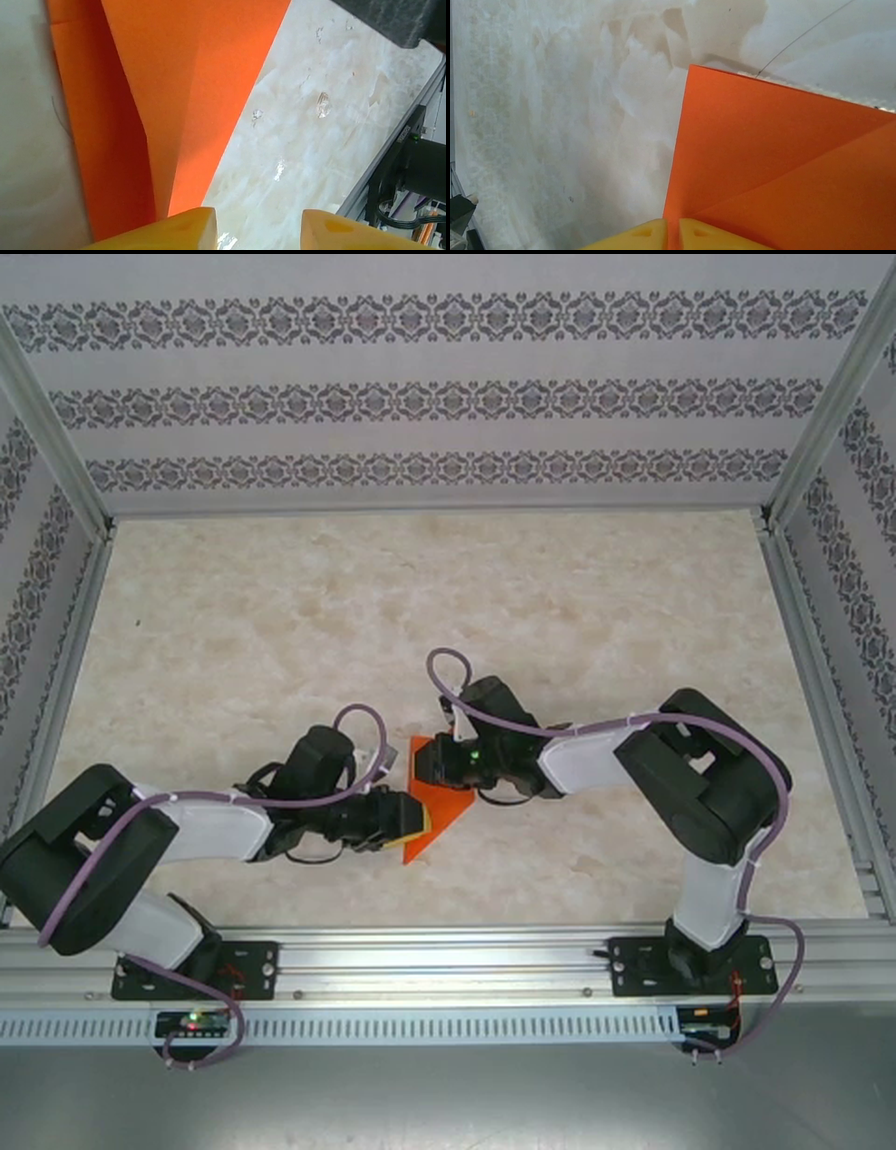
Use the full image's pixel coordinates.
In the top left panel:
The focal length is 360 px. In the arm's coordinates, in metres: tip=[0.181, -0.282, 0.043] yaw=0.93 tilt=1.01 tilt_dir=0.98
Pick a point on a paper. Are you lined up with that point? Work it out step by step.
Paper: pixel (180, 56)
Where the gripper would land, going straight down: (175, 185)
Offset right in the picture ≈ 0.006 m
Offset up in the picture ≈ 0.039 m
Picture right, in the arm's axes = (cos(yaw), sin(yaw)) = (cos(0.93), sin(0.93)) = (0.598, 0.802)
Picture up, in the arm's axes = (-sin(yaw), cos(yaw)) = (-0.802, 0.598)
Move = offset right * picture right + offset up * picture up = 0.006 * (0.598, 0.802) + 0.039 * (-0.802, 0.598) = (-0.028, 0.028) m
New position = tip + move = (0.181, -0.282) + (-0.028, 0.028) = (0.153, -0.254) m
Distance to move = sqrt((-0.028)^2 + 0.028^2) = 0.040 m
Lined up (within 0.02 m)? 0.040 >= 0.02, so no
